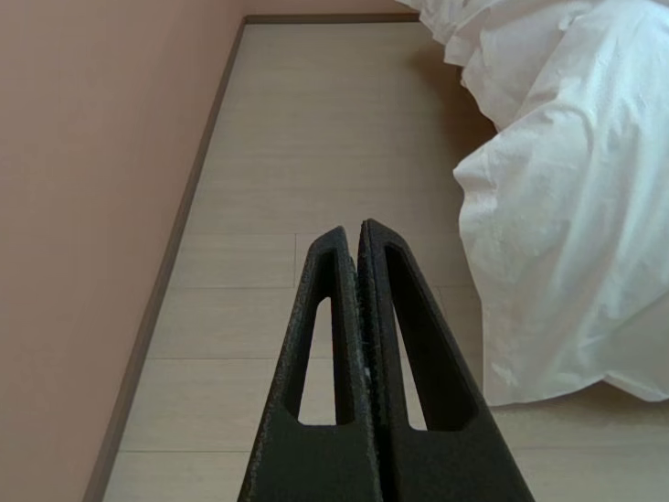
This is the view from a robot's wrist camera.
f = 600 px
the spot at (85, 3) depth estimate: 33 inches
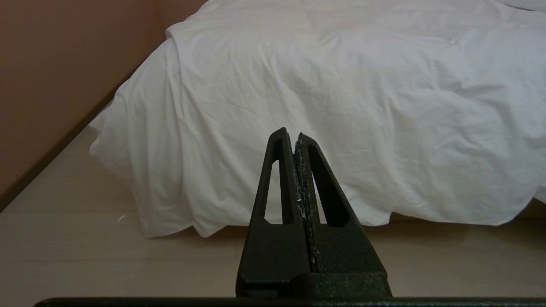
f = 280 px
the spot at (55, 16) depth estimate: 50 inches
